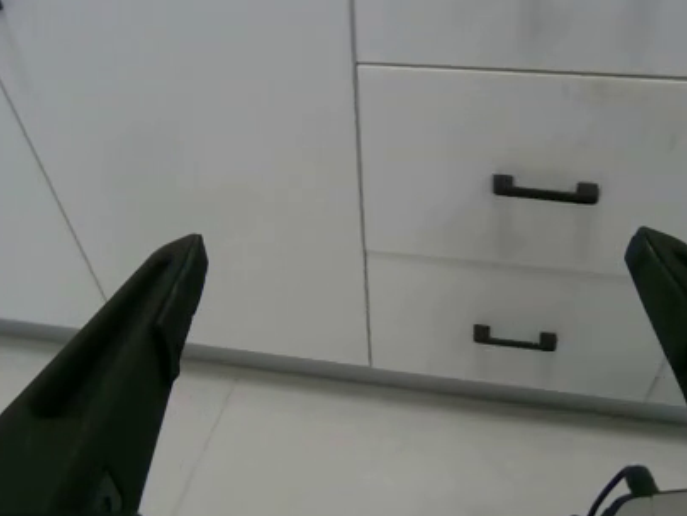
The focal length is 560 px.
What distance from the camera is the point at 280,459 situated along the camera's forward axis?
2.535ft

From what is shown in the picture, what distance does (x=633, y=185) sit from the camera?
1.679 feet

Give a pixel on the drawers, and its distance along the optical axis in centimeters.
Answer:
(545, 187), 53.4 centimeters

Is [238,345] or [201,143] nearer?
[201,143]

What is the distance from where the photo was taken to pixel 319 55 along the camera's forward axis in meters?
0.512

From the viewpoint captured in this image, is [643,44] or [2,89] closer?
[643,44]

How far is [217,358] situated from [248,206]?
0.350 m

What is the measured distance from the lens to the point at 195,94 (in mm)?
568

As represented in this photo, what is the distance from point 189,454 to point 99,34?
0.547 metres

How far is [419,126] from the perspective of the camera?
529 mm

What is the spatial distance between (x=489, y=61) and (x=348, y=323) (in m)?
0.366

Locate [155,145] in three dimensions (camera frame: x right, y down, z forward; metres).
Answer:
(-0.200, -0.121, 0.617)

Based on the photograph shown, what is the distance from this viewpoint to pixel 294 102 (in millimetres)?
545

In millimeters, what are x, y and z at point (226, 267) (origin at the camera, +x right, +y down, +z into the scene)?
(-143, 13, 703)

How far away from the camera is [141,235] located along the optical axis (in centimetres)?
70.4

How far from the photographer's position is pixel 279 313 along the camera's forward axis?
2.400 feet

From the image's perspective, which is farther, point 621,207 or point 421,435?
point 421,435

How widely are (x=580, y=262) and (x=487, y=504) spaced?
0.349 m
